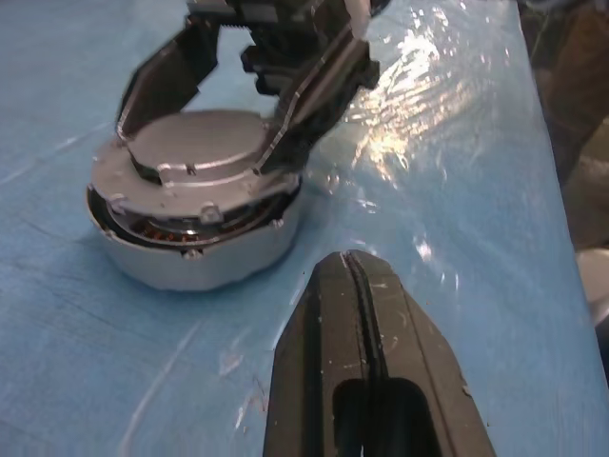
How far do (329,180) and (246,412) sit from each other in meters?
0.141

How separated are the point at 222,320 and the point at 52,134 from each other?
182mm

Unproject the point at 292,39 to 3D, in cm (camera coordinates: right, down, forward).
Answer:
(-0.6, -8.8, 17.2)

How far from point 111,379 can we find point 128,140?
9.5cm

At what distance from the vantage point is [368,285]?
3.05 inches

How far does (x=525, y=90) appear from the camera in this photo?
353 mm

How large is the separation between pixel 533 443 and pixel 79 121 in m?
0.304

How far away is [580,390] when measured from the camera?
0.148 meters

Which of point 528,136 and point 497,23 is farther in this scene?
point 497,23

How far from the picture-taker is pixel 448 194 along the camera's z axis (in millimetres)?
230

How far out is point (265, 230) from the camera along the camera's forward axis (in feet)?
0.498

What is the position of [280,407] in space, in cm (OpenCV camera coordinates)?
(-0.4, 2.7, 5.7)

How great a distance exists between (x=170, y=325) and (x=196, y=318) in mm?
11

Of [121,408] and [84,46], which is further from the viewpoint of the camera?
[84,46]

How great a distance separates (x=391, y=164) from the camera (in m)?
0.248

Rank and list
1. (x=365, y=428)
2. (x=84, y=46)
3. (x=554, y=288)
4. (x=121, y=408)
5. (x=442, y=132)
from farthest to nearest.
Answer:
(x=84, y=46) → (x=442, y=132) → (x=554, y=288) → (x=121, y=408) → (x=365, y=428)

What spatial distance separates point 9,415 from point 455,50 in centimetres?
47.4

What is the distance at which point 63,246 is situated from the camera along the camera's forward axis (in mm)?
175

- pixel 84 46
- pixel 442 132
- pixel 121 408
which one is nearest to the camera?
pixel 121 408

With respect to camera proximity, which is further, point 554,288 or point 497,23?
point 497,23

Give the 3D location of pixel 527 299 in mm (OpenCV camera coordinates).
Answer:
(107, 34, 178)

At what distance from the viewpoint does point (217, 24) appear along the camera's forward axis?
0.180 m

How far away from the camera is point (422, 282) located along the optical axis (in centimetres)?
18.1
